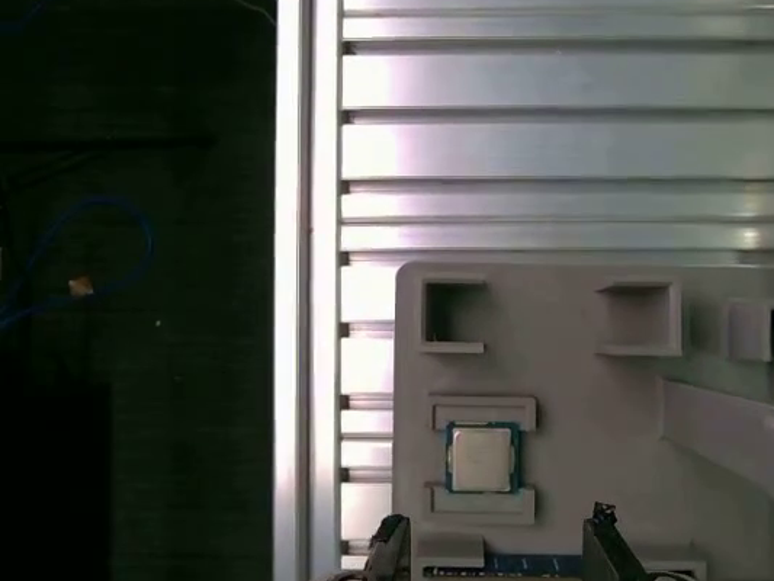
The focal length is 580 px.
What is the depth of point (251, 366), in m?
1.180
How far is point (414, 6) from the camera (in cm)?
32.8
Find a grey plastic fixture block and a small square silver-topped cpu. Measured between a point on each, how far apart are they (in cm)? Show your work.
Grey plastic fixture block: at (581, 376), depth ≈ 31.2 cm
Small square silver-topped cpu: at (481, 459), depth ≈ 29.8 cm
Offset across the image ≈ 6.8 cm
Depth offset = 31.2 − 29.8 = 1.4 cm
Total distance = √(offset across the image² + depth offset²) = √(6.8² + 1.4²) = 6.9 cm
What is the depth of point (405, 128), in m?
0.326
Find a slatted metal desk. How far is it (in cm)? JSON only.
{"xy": [625, 144], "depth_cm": 32.3}
